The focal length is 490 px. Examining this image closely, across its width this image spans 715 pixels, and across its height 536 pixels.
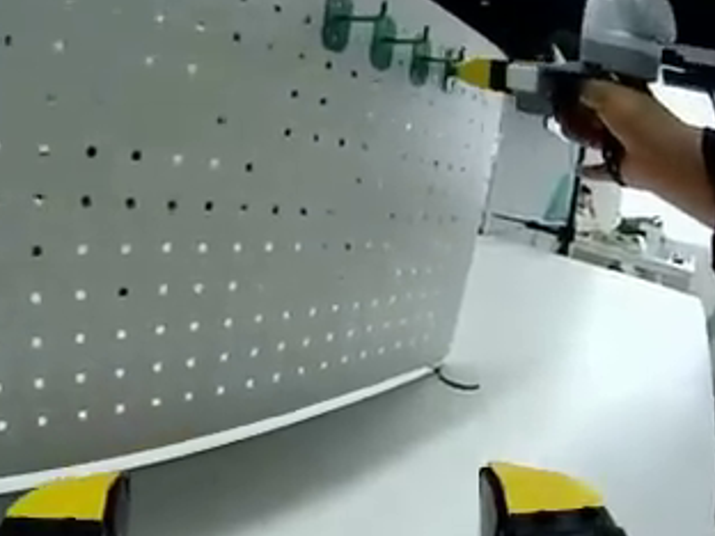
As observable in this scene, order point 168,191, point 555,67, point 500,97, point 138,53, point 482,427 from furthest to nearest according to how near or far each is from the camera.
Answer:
point 500,97, point 482,427, point 555,67, point 168,191, point 138,53

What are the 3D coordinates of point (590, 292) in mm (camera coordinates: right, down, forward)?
(664, 72, 1273)

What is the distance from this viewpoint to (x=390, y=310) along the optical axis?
0.455 m

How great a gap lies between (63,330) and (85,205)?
0.071 meters

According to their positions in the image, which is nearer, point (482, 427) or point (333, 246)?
point (333, 246)

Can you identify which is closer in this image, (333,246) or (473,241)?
(333,246)

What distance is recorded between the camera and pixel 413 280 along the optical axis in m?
0.468

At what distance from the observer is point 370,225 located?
0.394 metres

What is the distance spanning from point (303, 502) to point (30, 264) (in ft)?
0.737

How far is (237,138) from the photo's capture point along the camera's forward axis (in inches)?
10.91

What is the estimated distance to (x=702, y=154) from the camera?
274 mm

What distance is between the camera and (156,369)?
28.2cm

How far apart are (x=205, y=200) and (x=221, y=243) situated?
0.031 meters

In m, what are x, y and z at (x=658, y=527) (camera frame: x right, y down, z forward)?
(0.253, 0.212, 0.300)

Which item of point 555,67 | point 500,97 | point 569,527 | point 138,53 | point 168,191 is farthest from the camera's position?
point 500,97

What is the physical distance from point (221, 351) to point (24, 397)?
13.6cm

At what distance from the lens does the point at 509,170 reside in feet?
16.970

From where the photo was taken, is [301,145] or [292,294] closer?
[301,145]

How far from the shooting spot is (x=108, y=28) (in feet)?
0.650

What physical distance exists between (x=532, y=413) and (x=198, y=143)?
43.0 centimetres

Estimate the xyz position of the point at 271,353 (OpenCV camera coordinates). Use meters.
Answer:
(-0.063, 0.064, 0.353)

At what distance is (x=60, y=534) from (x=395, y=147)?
0.363 metres

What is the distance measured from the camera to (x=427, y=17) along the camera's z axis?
1.233 feet
